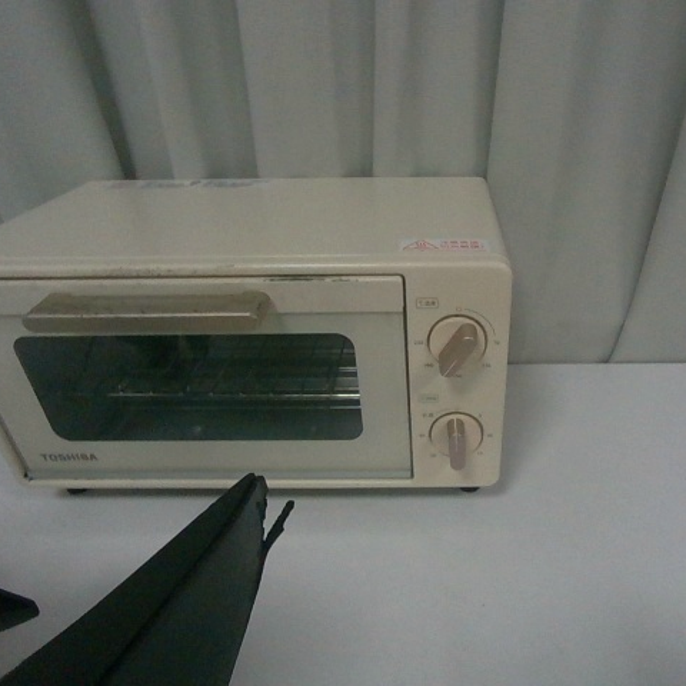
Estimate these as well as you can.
required jaw opening for the knob ... 35 millimeters
the knob camera depth ... 347 millimeters
the knob at column 462, row 348–the oven at column 242, row 329 distance ... 128 millimeters
the oven depth ... 317 millimeters
